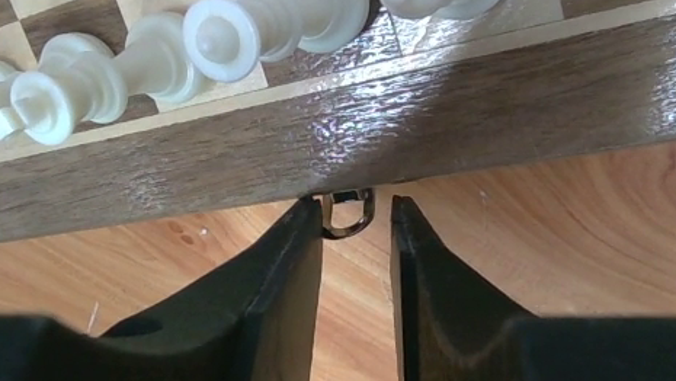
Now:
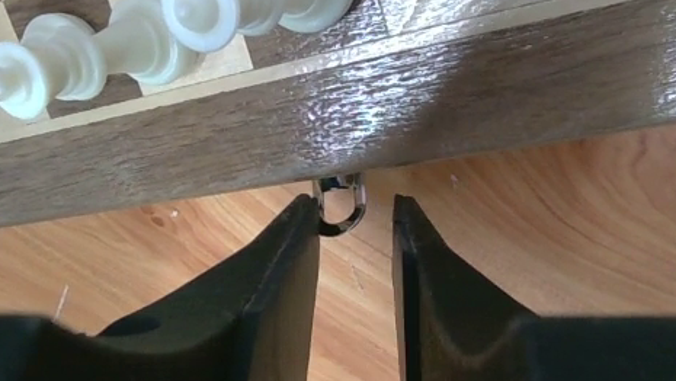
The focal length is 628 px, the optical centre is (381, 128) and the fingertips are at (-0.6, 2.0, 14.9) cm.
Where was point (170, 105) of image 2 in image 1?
[186, 122]
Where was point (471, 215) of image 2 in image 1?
[500, 230]
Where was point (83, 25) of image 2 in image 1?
[102, 47]
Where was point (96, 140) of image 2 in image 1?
[113, 155]
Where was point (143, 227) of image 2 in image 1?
[172, 245]
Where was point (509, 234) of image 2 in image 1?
[538, 248]
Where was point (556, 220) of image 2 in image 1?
[585, 233]
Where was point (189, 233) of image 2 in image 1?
[219, 251]
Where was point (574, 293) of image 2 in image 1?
[605, 304]
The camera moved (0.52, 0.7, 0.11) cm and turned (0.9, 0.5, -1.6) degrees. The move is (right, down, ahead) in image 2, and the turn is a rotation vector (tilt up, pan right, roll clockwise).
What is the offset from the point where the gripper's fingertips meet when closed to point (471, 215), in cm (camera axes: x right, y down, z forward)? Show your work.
Same point in image 1: (500, 230)
Lens distortion: small
With the camera's turn undone = (500, 230) rotated by (-0.9, -0.5, 1.6) degrees = (492, 243)
Parallax in y = 243 − 215 = 28 px
Pixels from centre = 243 − 128 = 115 px
Depth = (focal length × move down − pixels from centre × move ahead) ÷ parallax = (628 × 0.7 − 115 × 0.11) ÷ 28 = (439.6 − 12.65) ÷ 28 = 426.95 ÷ 28 = 15.2 cm
Right of the camera = (x − centre x) × depth ÷ focal length = (471 − 381) × 15.2 ÷ 628 = 2.2 cm
Down from the camera = (y − centre y) × depth ÷ focal length = (215 − 128) × 15.2 ÷ 628 = 2.1 cm
Offset = (right, down, depth) − fingertips = (2.2, 2.1, 15.2) − (-0.6, 2.0, 14.9) = (2.8, 0.1, 0.3) cm
Is that point where the fingertips would close? maybe
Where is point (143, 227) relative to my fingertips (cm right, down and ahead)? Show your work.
Same point in image 1: (172, 245)
Lens distortion: small
With the camera's turn undone = (172, 245) rotated by (-0.9, -0.5, 1.6) degrees = (162, 250)
Parallax in y = 250 − 227 = 23 px
Pixels from centre = 250 − 128 = 122 px
Depth = (focal length × move down − pixels from centre × move ahead) ÷ parallax = (628 × 0.7 − 122 × 0.11) ÷ 23 = (439.6 − 13.42) ÷ 23 = 426.18 ÷ 23 = 18.5 cm
Right of the camera = (x − centre x) × depth ÷ focal length = (143 − 381) × 18.5 ÷ 628 = -7.0 cm
Down from the camera = (y − centre y) × depth ÷ focal length = (227 − 128) × 18.5 ÷ 628 = 2.9 cm
Offset = (right, down, depth) − fingertips = (-7.0, 2.9, 18.5) − (-0.6, 2.0, 14.9) = (-6.4, 0.9, 3.6) cm
Is that point where the fingertips would close? no
